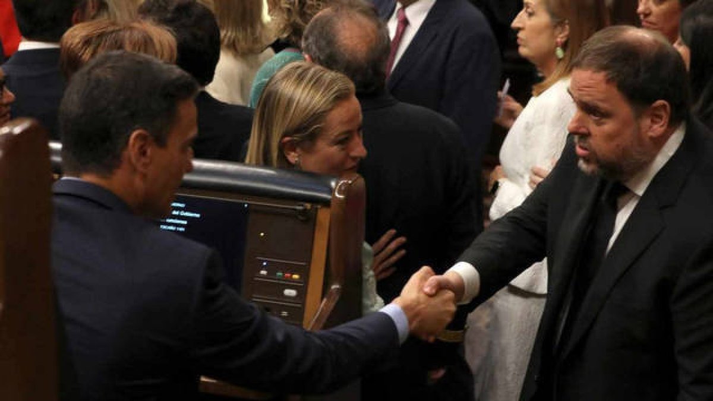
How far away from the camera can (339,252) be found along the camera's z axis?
2.97 m

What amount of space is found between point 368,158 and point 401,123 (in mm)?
148

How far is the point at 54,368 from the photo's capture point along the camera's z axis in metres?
1.71

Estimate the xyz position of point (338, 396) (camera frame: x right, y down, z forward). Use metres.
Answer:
(-0.04, 0.48, 3.10)

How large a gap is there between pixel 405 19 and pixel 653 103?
7.42 feet

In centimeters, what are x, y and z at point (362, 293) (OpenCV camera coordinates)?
(1, 23, 319)

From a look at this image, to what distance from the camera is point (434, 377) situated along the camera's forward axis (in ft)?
13.0

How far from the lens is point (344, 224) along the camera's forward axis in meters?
2.97

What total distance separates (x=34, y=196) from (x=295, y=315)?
140 cm

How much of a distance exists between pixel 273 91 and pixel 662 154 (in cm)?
110

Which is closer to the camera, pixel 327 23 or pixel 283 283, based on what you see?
pixel 283 283

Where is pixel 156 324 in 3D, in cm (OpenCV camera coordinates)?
(-38, 23, 237)

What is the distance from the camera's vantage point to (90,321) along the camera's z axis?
2379 mm

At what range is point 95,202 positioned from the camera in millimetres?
2480

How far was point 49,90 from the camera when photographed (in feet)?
14.0

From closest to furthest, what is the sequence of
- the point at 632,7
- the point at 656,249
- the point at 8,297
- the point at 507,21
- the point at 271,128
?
the point at 8,297 < the point at 656,249 < the point at 271,128 < the point at 632,7 < the point at 507,21

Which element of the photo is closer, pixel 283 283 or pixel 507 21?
pixel 283 283

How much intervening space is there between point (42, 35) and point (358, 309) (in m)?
1.87

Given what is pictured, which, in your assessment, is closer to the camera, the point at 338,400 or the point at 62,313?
the point at 62,313

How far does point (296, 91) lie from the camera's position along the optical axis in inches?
139

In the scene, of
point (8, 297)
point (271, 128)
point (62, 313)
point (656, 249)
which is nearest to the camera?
point (8, 297)

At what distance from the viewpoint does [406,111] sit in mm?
3873

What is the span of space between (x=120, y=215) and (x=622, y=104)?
1315 millimetres
